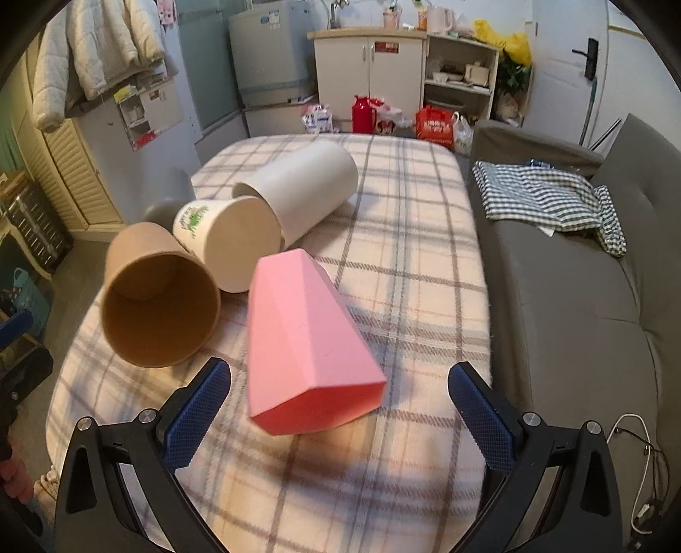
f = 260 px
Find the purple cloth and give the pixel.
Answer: I can't find the purple cloth in this picture.
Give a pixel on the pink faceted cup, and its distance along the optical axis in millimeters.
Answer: (x=302, y=345), 105 mm
